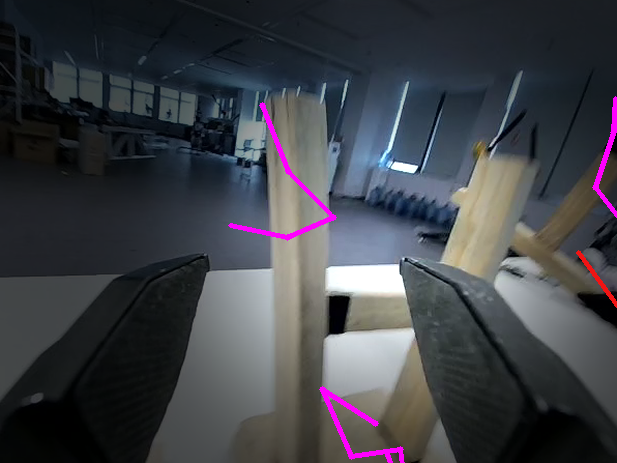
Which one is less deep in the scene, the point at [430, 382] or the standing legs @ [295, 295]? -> point at [430, 382]
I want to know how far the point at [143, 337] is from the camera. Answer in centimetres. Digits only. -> 6.5
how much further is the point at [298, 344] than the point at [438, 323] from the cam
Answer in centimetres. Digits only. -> 8.0
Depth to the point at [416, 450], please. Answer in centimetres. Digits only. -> 21.6
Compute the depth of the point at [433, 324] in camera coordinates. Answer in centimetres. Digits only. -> 7.7
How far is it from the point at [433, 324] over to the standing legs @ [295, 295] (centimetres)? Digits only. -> 8.2
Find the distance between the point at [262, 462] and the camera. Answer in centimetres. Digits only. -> 19.4
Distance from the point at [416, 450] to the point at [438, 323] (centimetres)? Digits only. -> 20.1
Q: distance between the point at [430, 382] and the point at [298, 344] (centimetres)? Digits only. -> 8.6
